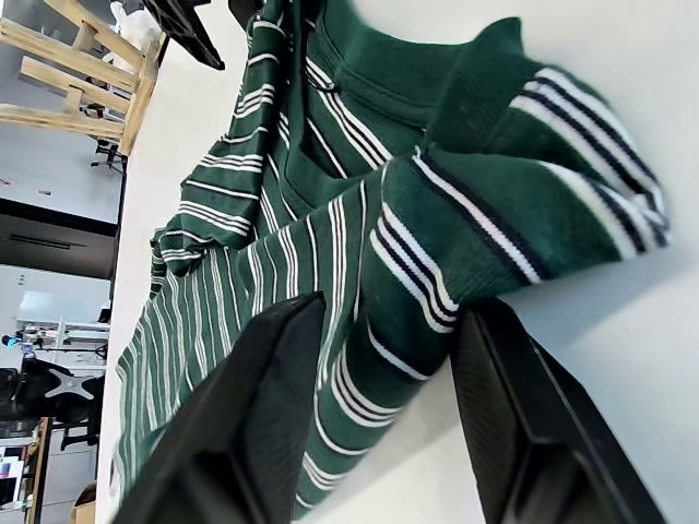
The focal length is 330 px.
**Can you measure the spot at (526, 342) to the spot at (628, 273)? Report lengths in metres.**
I'd say 0.034 m.

**How far does the camera sit from the spot at (526, 342)? Report lengths in metres.**
I'd say 0.065 m.

**Which sits closer to the camera, the spot at (375, 486) or the spot at (335, 157), in this frame?**
Pretty sure it's the spot at (375, 486).

